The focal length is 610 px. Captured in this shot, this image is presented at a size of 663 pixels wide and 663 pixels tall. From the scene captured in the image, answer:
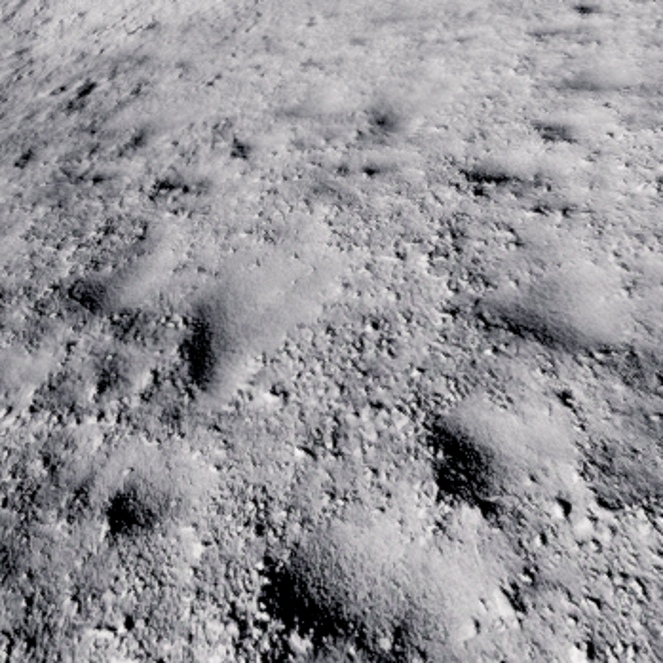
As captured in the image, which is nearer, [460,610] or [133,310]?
[460,610]

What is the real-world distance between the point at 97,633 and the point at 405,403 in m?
1.97

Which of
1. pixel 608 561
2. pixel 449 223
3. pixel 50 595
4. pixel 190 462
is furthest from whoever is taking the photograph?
pixel 449 223

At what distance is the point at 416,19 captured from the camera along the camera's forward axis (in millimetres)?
10626

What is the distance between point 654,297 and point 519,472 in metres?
1.66

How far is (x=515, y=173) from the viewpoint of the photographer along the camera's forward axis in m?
5.68

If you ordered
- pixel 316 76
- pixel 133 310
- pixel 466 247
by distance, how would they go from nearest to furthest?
pixel 466 247, pixel 133 310, pixel 316 76

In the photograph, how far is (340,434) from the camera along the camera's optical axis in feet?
13.1

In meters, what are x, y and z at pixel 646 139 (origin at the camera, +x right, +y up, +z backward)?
(3.09, 1.87, -5.38)

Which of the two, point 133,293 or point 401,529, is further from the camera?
point 133,293

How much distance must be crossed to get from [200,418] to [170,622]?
1.33m

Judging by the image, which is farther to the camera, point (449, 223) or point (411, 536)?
point (449, 223)

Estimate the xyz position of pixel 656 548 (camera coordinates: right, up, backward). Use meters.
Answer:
(1.54, -1.01, -2.85)

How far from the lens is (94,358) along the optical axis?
5416 millimetres

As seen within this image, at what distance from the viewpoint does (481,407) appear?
377 cm

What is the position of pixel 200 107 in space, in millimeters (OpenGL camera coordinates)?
(-2147, 3746, -10068)

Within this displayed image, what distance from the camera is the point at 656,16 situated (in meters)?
7.49

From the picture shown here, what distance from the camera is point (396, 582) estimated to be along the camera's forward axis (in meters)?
3.19

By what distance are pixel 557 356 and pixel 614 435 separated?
0.69 m

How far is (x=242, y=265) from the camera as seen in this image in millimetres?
5864

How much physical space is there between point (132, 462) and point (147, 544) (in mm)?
679

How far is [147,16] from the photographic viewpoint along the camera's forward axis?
18308mm

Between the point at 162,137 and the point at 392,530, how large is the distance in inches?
304
